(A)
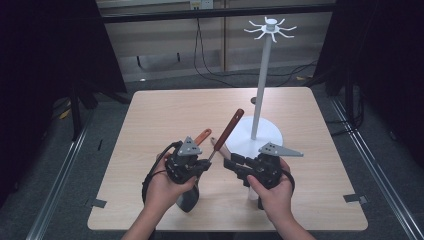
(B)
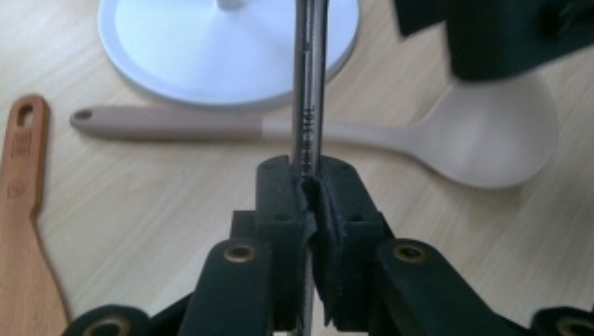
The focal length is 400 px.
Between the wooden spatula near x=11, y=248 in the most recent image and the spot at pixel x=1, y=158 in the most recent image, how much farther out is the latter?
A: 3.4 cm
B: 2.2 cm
A
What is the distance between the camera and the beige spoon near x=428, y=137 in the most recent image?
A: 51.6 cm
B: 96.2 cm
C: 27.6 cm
C
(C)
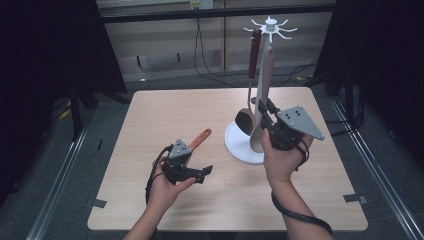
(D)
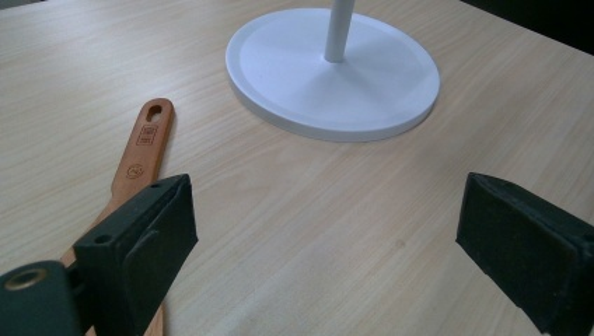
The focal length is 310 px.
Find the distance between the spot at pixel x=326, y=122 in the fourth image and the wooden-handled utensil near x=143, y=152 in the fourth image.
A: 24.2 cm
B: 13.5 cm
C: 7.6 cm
B
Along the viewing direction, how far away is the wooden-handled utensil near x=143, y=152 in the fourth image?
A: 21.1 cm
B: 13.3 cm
A
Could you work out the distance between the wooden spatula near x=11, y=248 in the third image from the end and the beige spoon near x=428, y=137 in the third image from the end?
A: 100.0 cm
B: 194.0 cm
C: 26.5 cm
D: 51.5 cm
C
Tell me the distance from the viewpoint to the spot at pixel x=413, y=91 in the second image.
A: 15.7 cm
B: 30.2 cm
B
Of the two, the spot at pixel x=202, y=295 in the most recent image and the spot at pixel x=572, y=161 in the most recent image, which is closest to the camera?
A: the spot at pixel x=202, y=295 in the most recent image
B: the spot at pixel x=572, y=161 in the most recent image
A
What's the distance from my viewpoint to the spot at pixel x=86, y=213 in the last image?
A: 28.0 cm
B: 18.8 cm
B
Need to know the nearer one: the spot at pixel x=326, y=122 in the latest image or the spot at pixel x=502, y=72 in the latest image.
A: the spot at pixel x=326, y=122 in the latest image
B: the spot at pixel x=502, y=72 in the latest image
A
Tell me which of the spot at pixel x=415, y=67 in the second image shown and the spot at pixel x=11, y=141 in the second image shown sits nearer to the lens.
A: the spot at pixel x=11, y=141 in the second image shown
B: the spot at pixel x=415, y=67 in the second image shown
A
